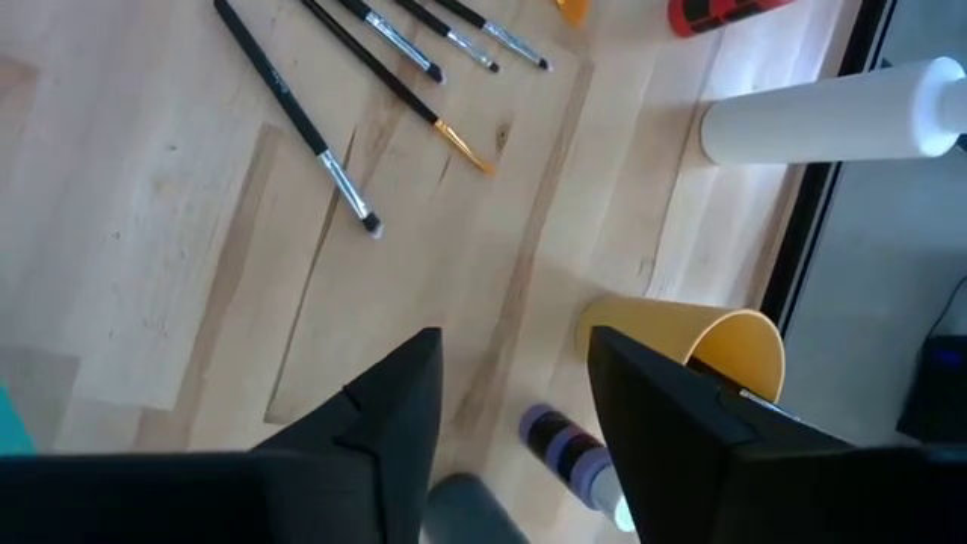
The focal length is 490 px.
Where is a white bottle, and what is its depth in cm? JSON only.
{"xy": [881, 114], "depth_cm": 25.4}
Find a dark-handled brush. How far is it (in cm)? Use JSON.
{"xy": [511, 43], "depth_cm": 29.1}
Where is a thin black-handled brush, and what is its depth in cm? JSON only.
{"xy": [266, 70], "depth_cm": 24.1}
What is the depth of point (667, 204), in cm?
36.0
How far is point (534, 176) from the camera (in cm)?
31.3
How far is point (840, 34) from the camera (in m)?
0.408
